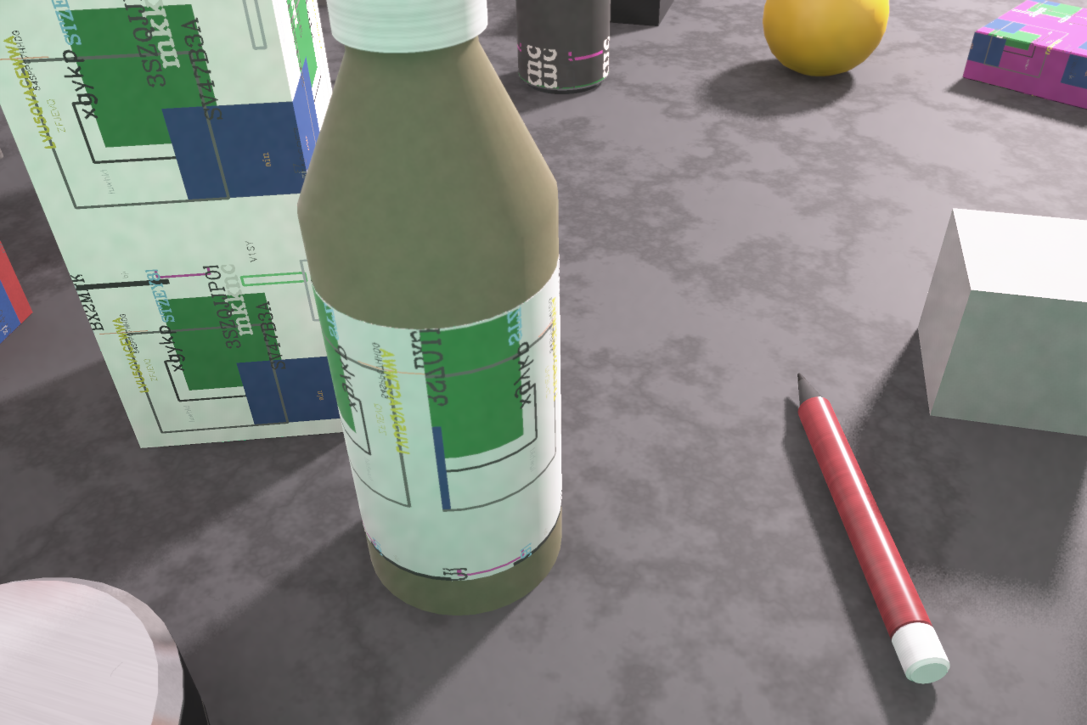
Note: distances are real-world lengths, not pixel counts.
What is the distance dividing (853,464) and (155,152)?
21.5 cm

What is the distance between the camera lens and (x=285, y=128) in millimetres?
237

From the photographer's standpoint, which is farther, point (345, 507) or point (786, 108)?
point (786, 108)

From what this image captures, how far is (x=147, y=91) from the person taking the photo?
0.228 m

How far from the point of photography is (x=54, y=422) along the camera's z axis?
312 mm

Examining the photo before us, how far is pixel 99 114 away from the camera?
0.755ft

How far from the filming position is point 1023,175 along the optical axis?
17.20 inches

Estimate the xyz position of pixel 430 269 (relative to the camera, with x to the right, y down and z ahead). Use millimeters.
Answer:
(-22, -18, 178)

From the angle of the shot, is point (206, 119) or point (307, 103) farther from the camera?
point (307, 103)

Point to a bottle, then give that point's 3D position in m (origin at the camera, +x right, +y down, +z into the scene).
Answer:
(438, 306), at (-0.021, -0.011, 0.184)

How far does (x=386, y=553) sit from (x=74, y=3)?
153 mm

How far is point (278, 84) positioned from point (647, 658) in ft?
0.570

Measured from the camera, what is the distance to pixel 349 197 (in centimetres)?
17.7

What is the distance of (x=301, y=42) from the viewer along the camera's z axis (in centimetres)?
25.2

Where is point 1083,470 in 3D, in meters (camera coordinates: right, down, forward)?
(0.168, 0.034, 0.285)

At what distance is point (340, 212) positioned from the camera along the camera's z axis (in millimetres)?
179

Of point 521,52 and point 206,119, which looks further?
point 521,52

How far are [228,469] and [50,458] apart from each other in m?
0.060
